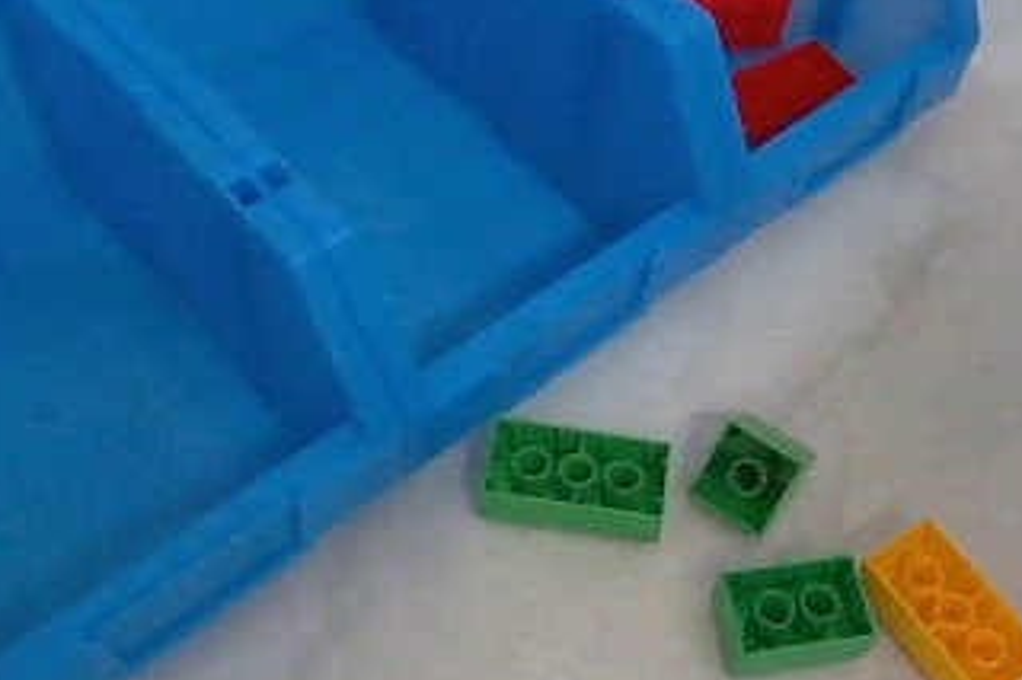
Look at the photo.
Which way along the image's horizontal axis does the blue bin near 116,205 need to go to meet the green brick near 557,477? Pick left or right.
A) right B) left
A
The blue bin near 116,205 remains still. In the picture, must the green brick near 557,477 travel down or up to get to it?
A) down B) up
B
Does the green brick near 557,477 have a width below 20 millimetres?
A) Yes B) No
B
